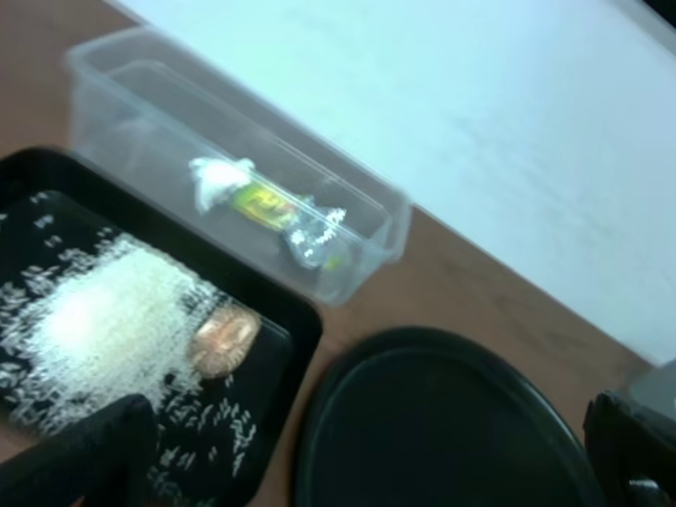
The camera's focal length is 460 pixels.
<question>How far is the black tray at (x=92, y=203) from the end effector fingertips? Round it.</question>
<answer>About 15 inches.</answer>
